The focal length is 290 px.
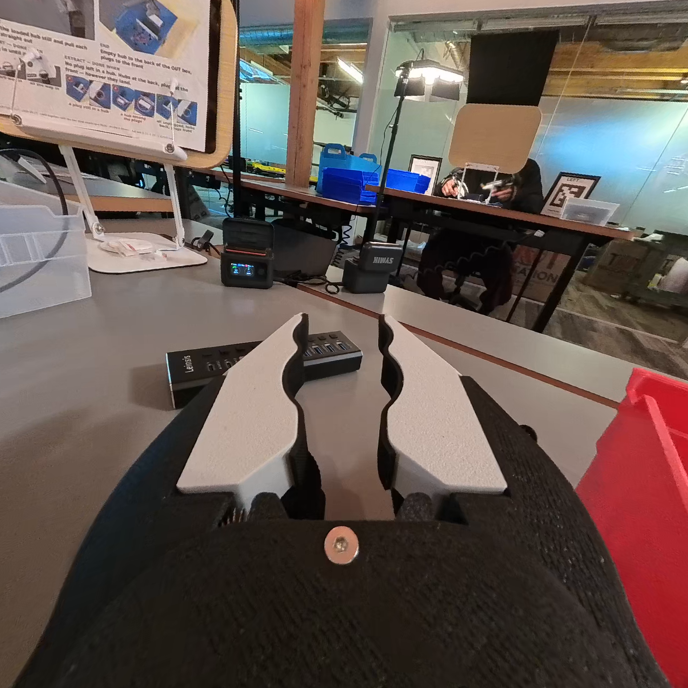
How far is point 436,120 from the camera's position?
3227 mm

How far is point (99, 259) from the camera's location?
17.50 inches

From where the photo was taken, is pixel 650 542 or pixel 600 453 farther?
pixel 600 453

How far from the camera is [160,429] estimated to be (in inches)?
7.96

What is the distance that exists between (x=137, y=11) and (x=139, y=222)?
407 millimetres

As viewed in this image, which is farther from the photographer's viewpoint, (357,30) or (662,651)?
(357,30)

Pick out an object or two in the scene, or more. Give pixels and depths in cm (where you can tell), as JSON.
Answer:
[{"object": "black hub", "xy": [201, 367], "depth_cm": 22.8}, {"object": "clear plastic bin", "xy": [36, 257]}, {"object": "red bin", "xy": [648, 503], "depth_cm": 10.4}, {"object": "white stand", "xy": [94, 150]}]

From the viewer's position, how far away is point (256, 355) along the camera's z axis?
4.10 inches

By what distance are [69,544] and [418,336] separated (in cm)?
36.2

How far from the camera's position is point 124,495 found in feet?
0.202

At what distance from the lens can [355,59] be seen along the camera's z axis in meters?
3.629

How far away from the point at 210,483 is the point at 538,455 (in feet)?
0.247

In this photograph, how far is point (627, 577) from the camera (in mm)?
101

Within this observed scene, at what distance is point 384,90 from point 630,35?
216.1cm

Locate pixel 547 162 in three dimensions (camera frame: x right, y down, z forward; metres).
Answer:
(2.018, -1.804, 2.897)

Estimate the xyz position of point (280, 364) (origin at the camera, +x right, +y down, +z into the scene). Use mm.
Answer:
(-22, 7, 99)

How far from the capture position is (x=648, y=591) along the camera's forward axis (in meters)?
0.089

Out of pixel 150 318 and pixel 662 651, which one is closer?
pixel 662 651
